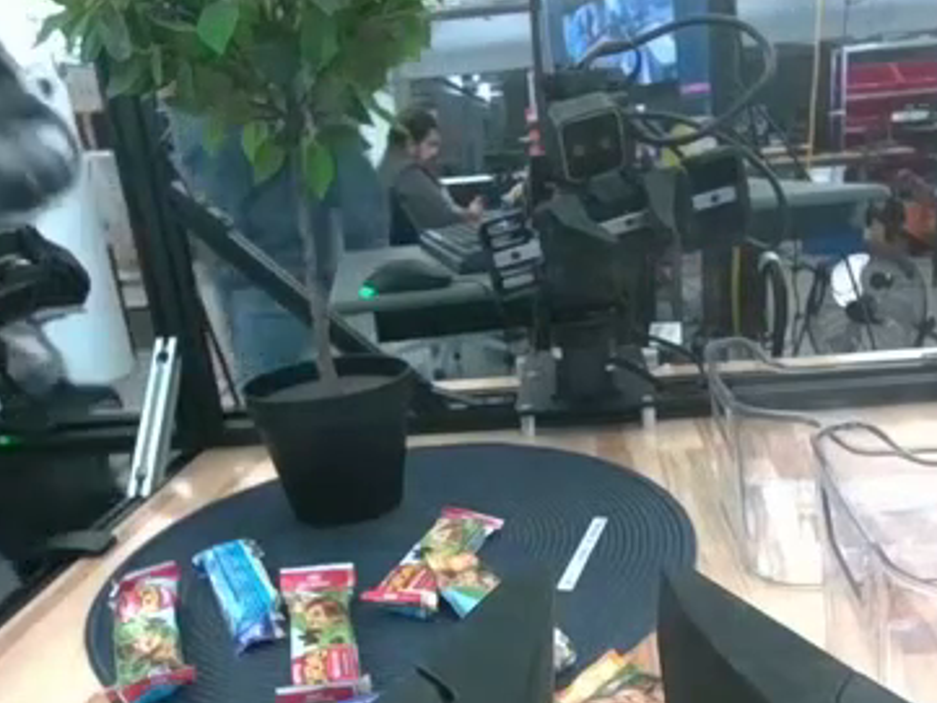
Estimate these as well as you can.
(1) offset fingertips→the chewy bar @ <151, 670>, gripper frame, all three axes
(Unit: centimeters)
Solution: left: 19.6, down: 19.0 and forward: 25.1
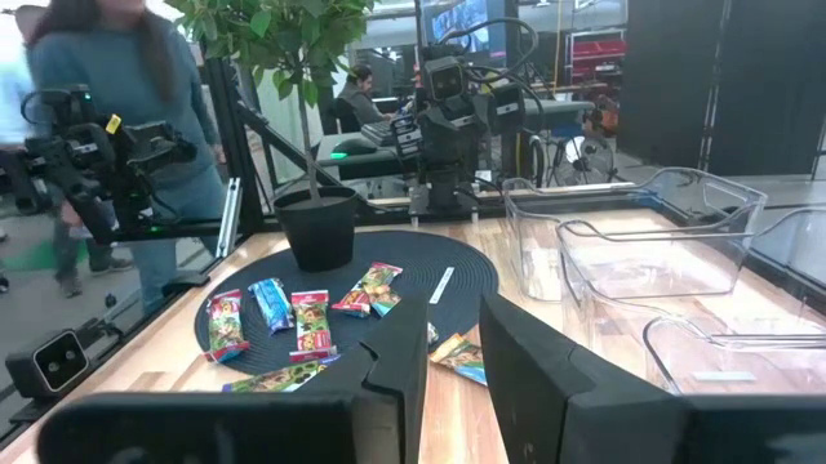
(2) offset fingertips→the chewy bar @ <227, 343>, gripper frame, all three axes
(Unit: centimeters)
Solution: left: 19.7, down: 19.0 and forward: 25.2
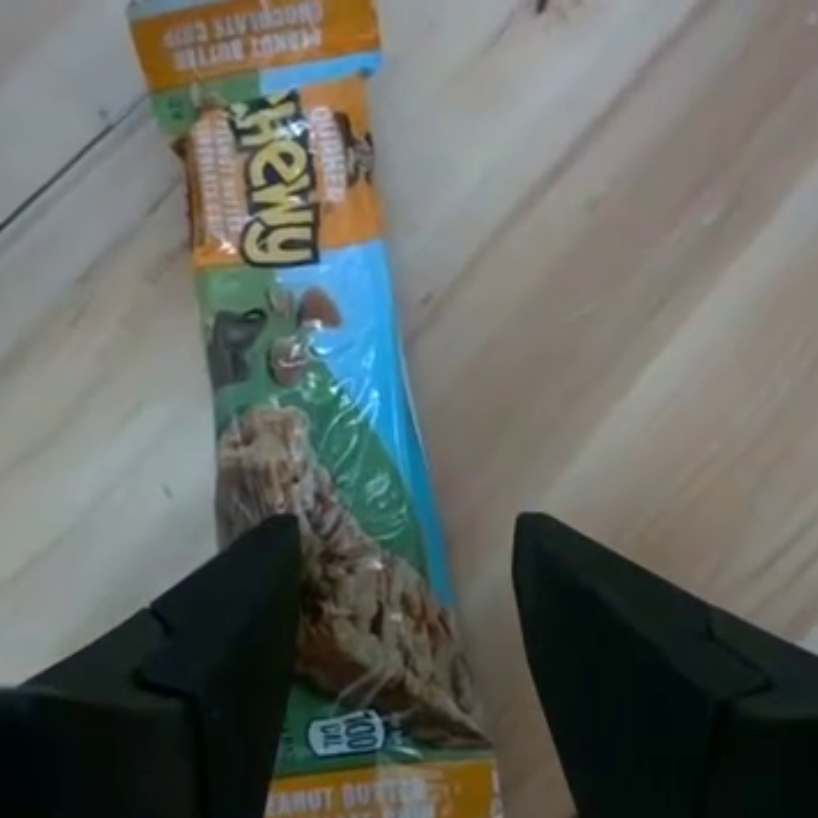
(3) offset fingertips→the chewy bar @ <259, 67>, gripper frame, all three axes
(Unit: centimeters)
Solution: left: 2.4, up: 6.9 and forward: 3.9
